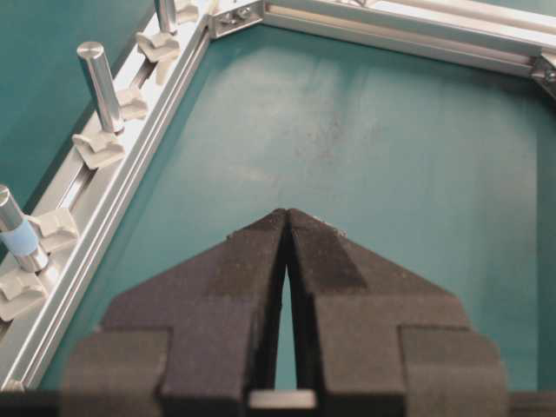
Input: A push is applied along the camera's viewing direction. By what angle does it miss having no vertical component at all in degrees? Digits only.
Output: 58
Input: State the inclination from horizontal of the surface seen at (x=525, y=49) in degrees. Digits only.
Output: 77
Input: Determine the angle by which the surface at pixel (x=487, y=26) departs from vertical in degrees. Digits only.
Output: 81
